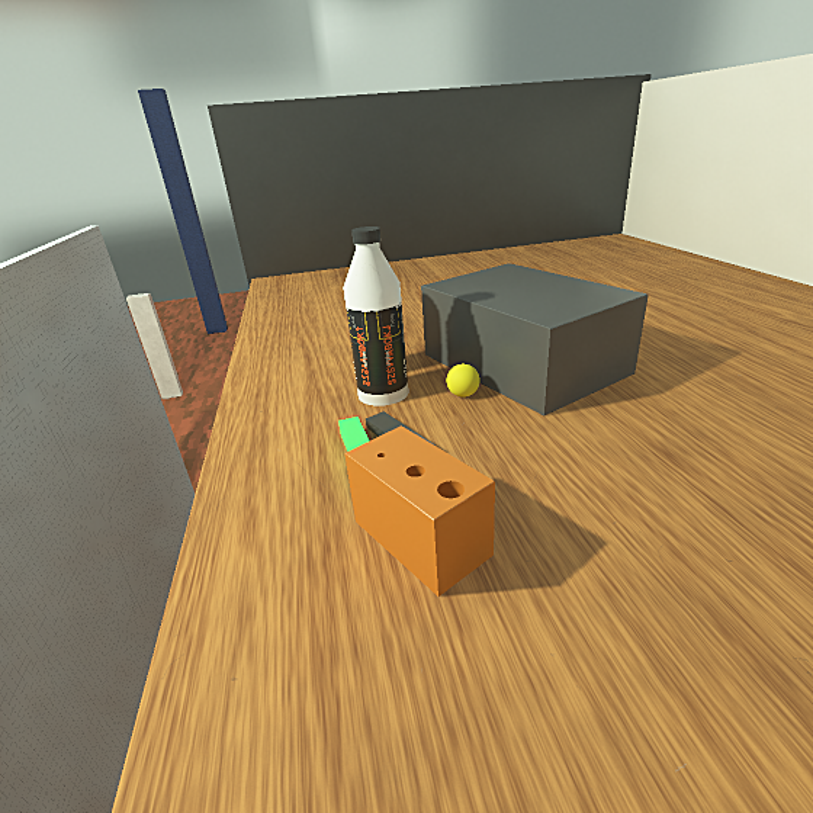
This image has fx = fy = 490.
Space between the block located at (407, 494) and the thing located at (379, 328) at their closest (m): 0.168 m
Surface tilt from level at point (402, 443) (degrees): 0°
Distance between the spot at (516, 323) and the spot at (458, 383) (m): 0.097 m
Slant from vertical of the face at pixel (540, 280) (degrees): 90°
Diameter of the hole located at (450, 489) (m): 0.019 m
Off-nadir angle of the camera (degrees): 61°
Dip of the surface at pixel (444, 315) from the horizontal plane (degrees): 90°
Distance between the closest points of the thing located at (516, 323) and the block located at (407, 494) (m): 0.192 m
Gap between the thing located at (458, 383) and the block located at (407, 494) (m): 0.173 m
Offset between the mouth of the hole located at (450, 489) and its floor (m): 0.013 m
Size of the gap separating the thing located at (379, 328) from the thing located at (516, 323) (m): 0.077 m
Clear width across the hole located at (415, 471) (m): 0.014 m
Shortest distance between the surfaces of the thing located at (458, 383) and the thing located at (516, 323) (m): 0.016 m
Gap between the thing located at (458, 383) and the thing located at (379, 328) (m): 0.049 m
